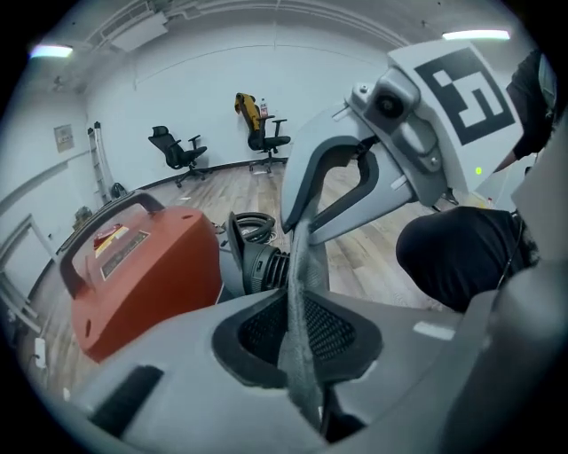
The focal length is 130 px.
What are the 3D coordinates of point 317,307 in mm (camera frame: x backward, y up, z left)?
(-65, -44, -16)

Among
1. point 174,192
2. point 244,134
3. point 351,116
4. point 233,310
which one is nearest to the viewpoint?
point 233,310

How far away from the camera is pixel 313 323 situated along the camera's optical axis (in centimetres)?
6.4

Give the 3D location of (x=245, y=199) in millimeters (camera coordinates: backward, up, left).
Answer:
(-1203, 245, 395)

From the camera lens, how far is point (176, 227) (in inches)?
4.65

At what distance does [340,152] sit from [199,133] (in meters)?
2.976

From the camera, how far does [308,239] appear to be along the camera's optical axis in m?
0.120

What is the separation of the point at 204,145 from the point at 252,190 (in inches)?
71.58

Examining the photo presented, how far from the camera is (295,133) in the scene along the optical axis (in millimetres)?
2208

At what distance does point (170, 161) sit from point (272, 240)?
2.509 metres

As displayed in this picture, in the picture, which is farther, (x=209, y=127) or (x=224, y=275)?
(x=209, y=127)

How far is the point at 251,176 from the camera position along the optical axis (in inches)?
70.90

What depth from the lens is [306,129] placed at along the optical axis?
4.35 inches

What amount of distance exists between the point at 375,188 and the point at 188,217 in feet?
0.630

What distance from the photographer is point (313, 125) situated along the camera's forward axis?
0.108m

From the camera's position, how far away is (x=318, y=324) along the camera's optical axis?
6.0 cm

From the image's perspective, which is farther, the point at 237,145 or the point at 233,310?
the point at 237,145
